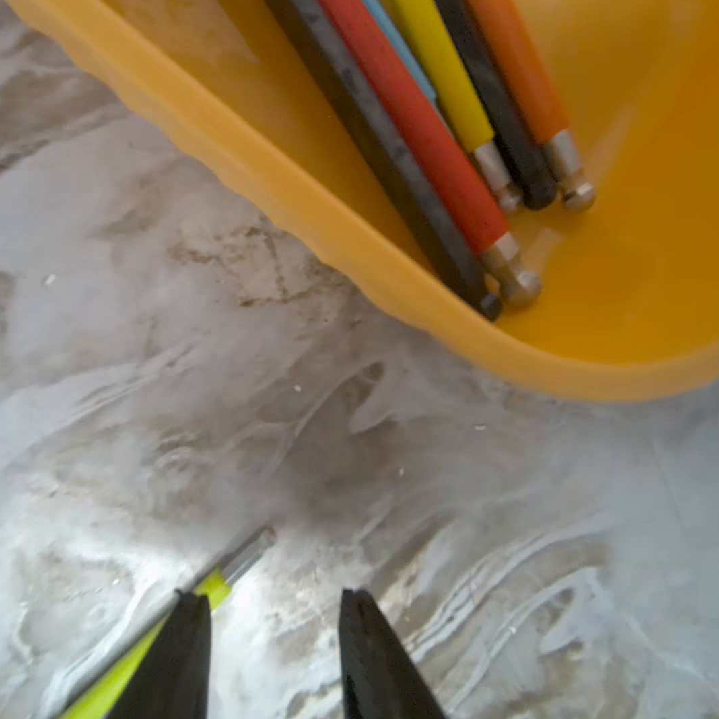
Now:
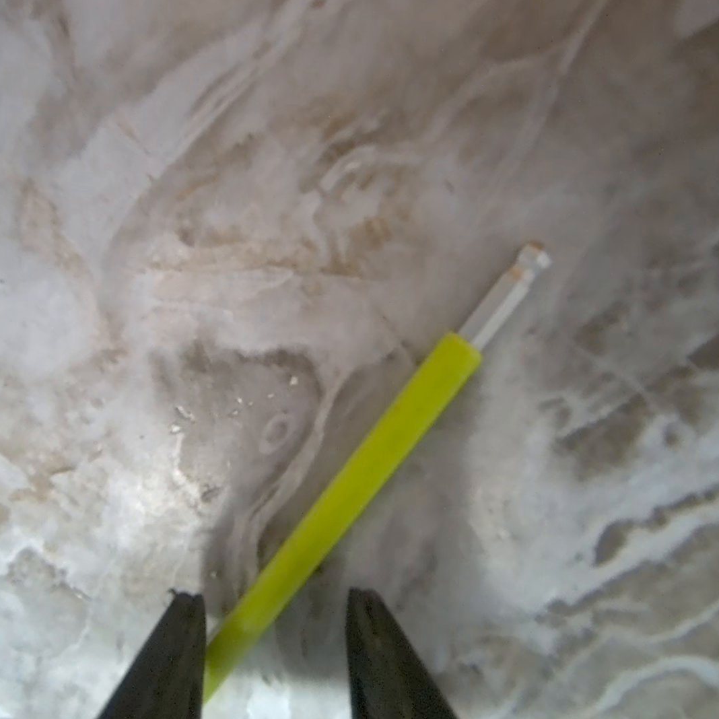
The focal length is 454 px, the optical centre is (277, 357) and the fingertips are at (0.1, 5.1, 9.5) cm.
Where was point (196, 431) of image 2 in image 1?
[38, 607]
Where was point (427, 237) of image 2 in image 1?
[213, 507]
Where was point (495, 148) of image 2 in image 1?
[257, 465]
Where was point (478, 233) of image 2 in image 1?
[242, 510]
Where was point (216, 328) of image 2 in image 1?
[68, 539]
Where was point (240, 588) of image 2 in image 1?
out of view
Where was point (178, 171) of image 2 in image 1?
[63, 434]
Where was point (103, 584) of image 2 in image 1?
out of view
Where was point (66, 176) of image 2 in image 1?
out of view
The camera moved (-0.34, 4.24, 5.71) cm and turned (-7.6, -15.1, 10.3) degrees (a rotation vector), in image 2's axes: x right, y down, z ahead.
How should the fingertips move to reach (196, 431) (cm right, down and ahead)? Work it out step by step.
In image 1: (38, 607)
Lens distortion: small, but non-square pixels can throw off triangulation
Depth by eye ≈ 9.4 cm
Right of the camera = (x − centre x) × depth ÷ focal length = (196 − 277) × 9.4 ÷ 454 = -1.7 cm
Down from the camera = (y − centre y) × depth ÷ focal length = (431 − 357) × 9.4 ÷ 454 = 1.5 cm
From the fingertips = (right, down, depth) − fingertips = (-1.7, 1.5, 9.4) − (0.1, 5.1, 9.5) = (-1.8, -3.6, -0.1) cm
Between the fingers? no
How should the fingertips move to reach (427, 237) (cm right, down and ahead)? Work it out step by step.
In image 1: (213, 507)
Lens distortion: small, but non-square pixels can throw off triangulation
Depth by eye ≈ 8.1 cm
Right of the camera = (x − centre x) × depth ÷ focal length = (427 − 277) × 8.1 ÷ 454 = 2.7 cm
Down from the camera = (y − centre y) × depth ÷ focal length = (237 − 357) × 8.1 ÷ 454 = -2.1 cm
From the fingertips = (right, down, depth) − fingertips = (2.7, -2.1, 8.1) − (0.1, 5.1, 9.5) = (2.6, -7.2, -1.4) cm
Between the fingers? no
